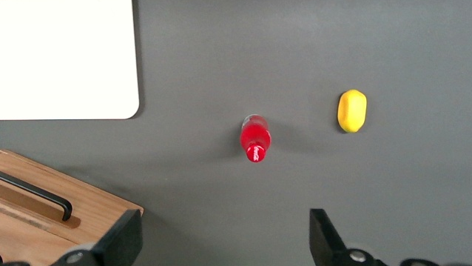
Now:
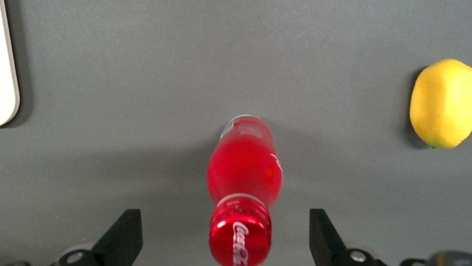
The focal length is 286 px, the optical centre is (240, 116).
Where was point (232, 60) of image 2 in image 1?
[248, 86]
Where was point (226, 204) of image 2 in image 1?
[249, 144]
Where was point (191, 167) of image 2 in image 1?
[226, 140]
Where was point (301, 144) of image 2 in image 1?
[282, 129]
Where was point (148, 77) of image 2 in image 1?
[205, 94]
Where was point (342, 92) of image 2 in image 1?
[303, 103]
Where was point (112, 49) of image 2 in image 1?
[188, 80]
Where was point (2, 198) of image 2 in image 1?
[127, 155]
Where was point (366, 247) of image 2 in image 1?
[317, 185]
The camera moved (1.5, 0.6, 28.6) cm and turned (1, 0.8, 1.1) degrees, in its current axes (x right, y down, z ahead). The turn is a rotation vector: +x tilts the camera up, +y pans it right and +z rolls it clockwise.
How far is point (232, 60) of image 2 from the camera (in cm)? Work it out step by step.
In image 1: (248, 86)
Lens distortion: small
Corrected for the turn = (248, 86) rotated by (-1, -0.8, -1.1) degrees = (243, 91)
Disparity in y = 91 - 60 = 31 px
Pixels from centre = 91 - 116 = -25 px
Depth = (focal length * move down - pixels from centre * move ahead) / disparity = (286 * 0.6 - (-25) * 28.6) / 31 = (171.6 - (-715)) / 31 = 886.6 / 31 = 28.6 cm
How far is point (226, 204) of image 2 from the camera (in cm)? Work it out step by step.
In image 1: (249, 144)
Lens distortion: small
Corrected for the turn = (249, 144) rotated by (-1, -0.8, -1.1) degrees = (246, 149)
Disparity in y = 149 - 204 = -55 px
Pixels from centre = 149 - 116 = 33 px
Depth = (focal length * move down - pixels from centre * move ahead) / disparity = (286 * 0.6 - 33 * 28.6) / (-55) = (171.6 - 943.8) / (-55) = -772.2 / (-55) = 14.0 cm
